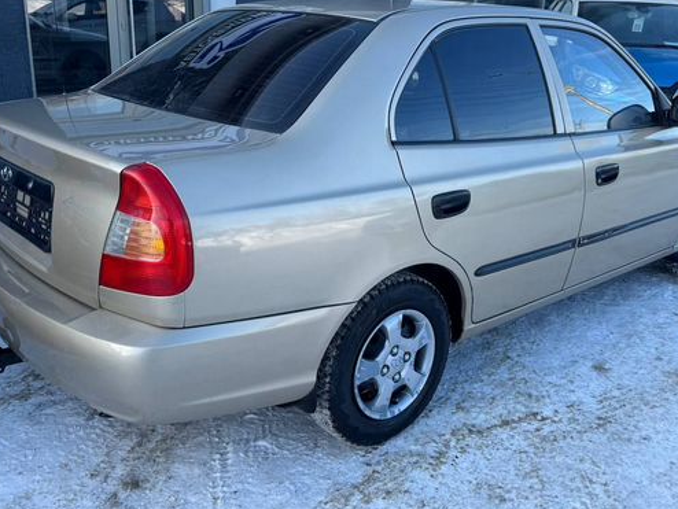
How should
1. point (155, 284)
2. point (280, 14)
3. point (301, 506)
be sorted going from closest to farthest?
point (155, 284) → point (301, 506) → point (280, 14)

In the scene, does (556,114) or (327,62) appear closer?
(327,62)

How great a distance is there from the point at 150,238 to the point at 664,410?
2329 millimetres

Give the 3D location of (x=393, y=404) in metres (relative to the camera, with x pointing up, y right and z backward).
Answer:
(-0.59, 0.21, -2.88)

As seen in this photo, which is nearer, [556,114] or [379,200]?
[379,200]

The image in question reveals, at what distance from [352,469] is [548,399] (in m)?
1.01

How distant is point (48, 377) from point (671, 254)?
11.5ft

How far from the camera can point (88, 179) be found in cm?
221

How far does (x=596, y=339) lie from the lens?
3.78 meters

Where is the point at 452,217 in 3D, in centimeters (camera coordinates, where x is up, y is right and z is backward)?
(14, 43, -272)

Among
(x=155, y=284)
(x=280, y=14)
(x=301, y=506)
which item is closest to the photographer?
(x=155, y=284)

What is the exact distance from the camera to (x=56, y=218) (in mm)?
2330

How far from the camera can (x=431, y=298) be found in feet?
9.15

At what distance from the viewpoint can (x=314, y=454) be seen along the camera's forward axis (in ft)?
9.20

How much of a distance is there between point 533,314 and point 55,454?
99.9 inches

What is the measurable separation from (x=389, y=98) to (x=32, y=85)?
5555 millimetres

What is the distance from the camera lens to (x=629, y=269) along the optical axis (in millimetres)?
3930

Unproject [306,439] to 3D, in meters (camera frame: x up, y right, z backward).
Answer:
(-0.73, -0.13, -2.89)

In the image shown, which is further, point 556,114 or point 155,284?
point 556,114

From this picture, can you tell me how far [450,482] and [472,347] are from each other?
111cm

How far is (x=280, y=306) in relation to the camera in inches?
91.2

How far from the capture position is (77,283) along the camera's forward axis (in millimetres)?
2289

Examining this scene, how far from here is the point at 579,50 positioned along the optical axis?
3.55 meters
